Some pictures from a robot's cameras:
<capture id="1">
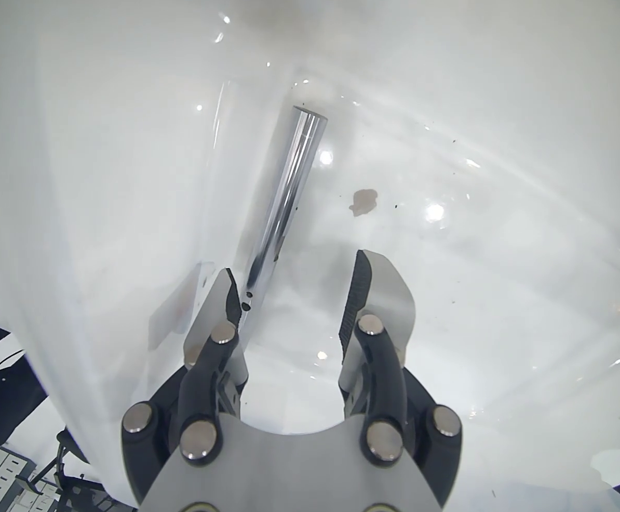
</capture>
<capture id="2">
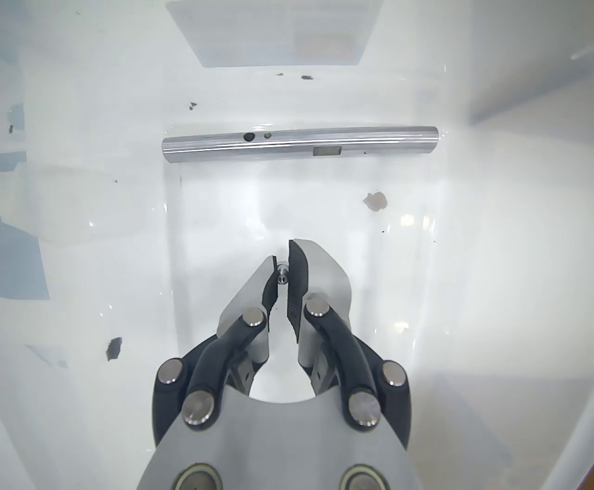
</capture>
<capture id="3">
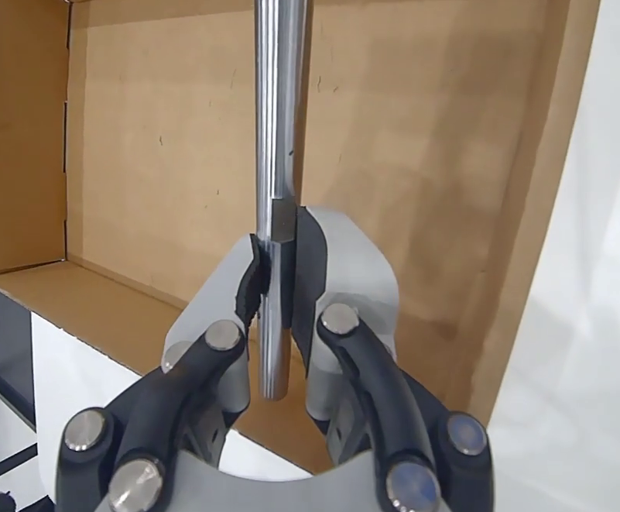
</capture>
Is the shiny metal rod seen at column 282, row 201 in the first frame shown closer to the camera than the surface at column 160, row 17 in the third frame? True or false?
true

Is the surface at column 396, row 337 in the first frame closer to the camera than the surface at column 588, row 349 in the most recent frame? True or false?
true

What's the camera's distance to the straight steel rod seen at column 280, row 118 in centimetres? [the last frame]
9.7

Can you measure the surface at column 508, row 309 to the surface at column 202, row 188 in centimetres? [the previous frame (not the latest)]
23.4

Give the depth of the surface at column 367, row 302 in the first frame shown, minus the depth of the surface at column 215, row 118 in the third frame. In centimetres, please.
-13.5

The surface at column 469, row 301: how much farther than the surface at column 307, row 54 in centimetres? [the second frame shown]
2.3

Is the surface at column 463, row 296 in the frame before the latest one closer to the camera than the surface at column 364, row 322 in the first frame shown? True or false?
false

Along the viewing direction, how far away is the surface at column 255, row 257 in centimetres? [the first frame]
14.8

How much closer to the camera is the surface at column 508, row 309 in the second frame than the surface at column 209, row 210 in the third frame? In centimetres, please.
9.1

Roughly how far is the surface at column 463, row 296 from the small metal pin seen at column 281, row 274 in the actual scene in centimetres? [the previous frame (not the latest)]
13.4

